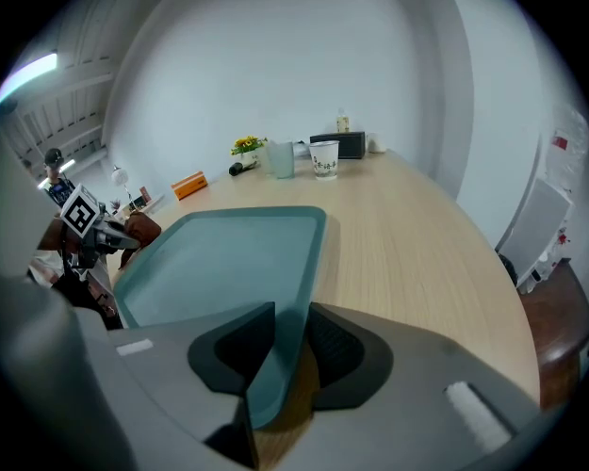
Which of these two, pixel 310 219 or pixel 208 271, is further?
pixel 310 219

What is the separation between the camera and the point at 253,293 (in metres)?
0.13

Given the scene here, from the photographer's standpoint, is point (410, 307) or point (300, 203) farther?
point (300, 203)

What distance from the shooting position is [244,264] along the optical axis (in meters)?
0.16

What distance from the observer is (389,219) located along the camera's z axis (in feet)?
0.58

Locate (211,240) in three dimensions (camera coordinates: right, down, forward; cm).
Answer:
(-13.0, 0.8, 20.5)

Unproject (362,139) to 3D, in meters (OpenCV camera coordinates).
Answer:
(0.251, -0.354, 0.437)

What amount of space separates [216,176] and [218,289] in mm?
822

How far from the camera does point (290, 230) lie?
0.20m

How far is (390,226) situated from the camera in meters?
0.17

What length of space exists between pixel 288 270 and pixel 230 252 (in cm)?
8.8

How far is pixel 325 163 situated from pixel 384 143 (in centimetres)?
48.4

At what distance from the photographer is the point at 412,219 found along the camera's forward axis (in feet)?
0.56

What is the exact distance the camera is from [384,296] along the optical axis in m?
0.10

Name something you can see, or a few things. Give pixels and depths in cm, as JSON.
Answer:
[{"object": "tray", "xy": [220, 266], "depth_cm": 15.8}]

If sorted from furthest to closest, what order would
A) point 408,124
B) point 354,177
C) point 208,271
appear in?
point 408,124, point 354,177, point 208,271

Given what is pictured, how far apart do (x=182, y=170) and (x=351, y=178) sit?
170.6 centimetres

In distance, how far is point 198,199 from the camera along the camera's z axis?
1.471 ft
